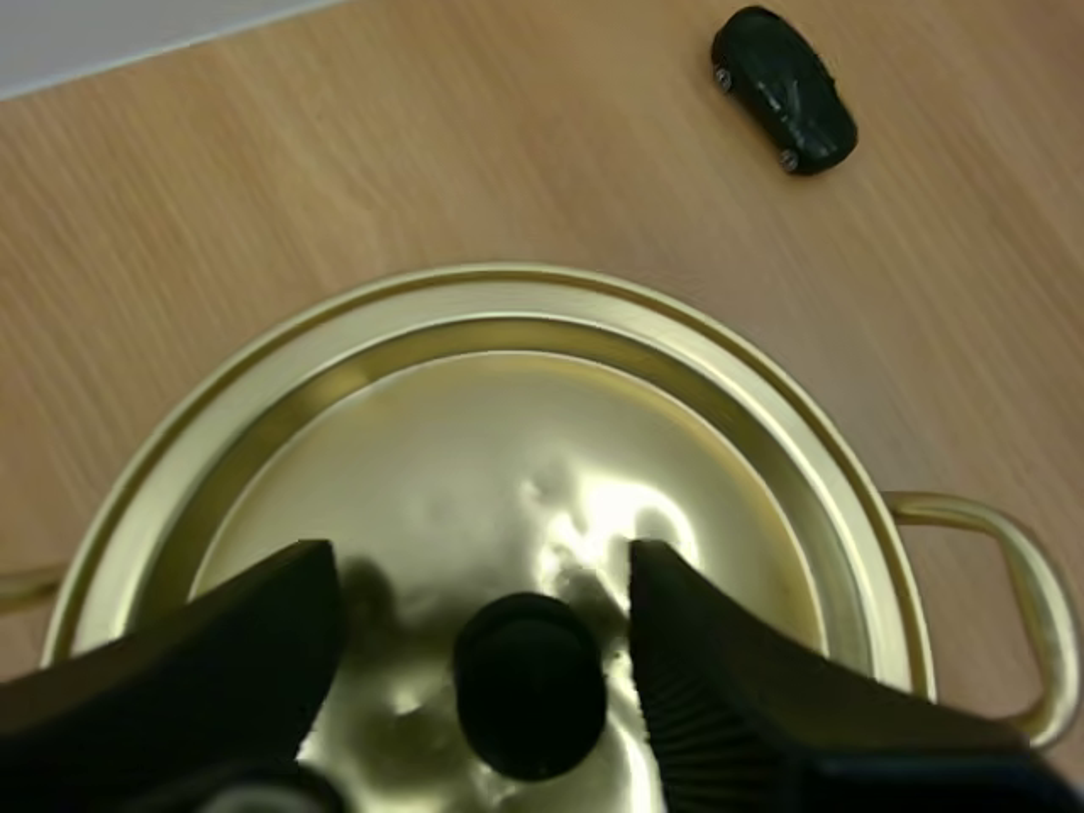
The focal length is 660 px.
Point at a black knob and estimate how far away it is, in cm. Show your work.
Location: (529, 683)
Edges: (456, 693), (605, 680)
Size in the image = √((605 − 456)² + (693 − 680)²) = 150 px
Physical size ≈ 2.6 cm
Depth = focal length × physical size / size in the image = 660 × 2.6 / 150 = 11.4 cm
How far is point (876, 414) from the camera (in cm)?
23.4
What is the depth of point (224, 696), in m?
0.084
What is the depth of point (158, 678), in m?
0.071
